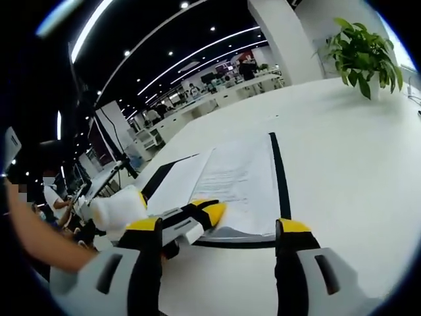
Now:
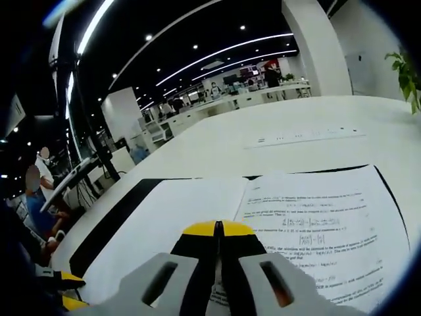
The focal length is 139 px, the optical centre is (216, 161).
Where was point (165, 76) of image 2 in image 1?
[145, 85]
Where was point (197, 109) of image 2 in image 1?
[181, 112]
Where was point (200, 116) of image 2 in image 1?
[186, 119]
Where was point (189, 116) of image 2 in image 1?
[175, 119]
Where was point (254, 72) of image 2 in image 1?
[229, 68]
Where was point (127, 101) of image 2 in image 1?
[114, 114]
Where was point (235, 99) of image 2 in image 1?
[214, 97]
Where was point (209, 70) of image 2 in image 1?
[186, 71]
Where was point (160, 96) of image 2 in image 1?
[143, 104]
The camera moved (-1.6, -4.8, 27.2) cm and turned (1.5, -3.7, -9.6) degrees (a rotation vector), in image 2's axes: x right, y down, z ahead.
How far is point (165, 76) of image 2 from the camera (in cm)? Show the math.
In image 1: (145, 85)
Lens distortion: too large to triangulate
Depth ≈ 461.7 cm
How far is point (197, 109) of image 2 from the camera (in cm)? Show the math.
In image 1: (181, 112)
Lens distortion: small
With the camera's turn undone = (181, 112) rotated by (-1.5, 3.7, 9.6) degrees = (199, 112)
Disparity in y = 112 - 109 = 3 px, too small to triangulate
Depth ≈ 243.8 cm
